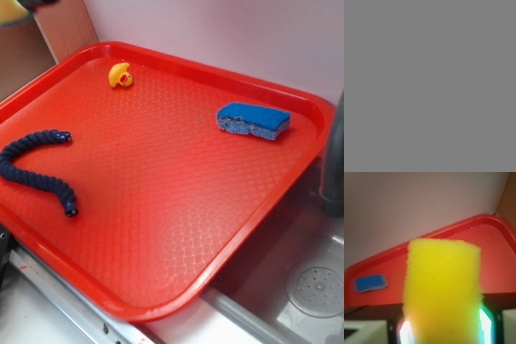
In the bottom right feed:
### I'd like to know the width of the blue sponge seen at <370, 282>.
The true width of the blue sponge seen at <370, 282> is 3.2 cm.

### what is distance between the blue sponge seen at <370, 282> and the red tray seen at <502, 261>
Going straight from the blue sponge seen at <370, 282> to the red tray seen at <502, 261> covers 28.0 cm.

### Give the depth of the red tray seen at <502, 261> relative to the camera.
The red tray seen at <502, 261> has a depth from the camera of 24.9 cm.

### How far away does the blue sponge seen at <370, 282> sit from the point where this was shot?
The blue sponge seen at <370, 282> sits 25.1 cm from the camera.

